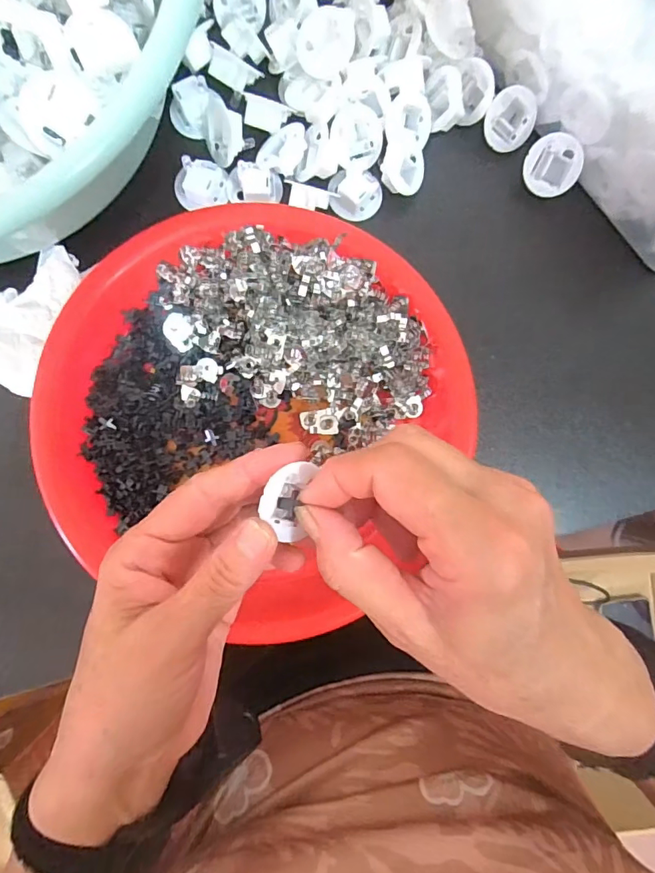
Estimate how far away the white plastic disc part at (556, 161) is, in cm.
28.9
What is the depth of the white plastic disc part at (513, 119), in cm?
29.4
